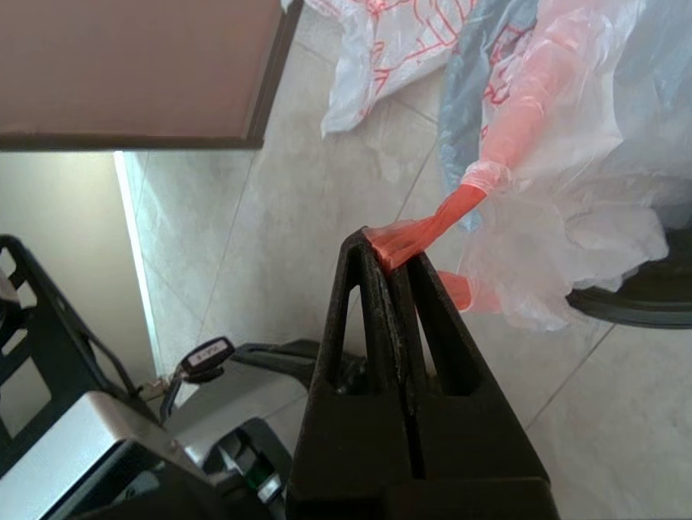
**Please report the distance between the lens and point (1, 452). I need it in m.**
0.427

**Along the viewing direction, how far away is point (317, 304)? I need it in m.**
0.852

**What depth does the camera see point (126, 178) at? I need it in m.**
1.178

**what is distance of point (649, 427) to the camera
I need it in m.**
0.553

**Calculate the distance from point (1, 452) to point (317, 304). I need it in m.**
0.504

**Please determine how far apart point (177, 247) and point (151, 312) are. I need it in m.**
0.230

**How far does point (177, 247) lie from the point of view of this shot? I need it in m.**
1.091

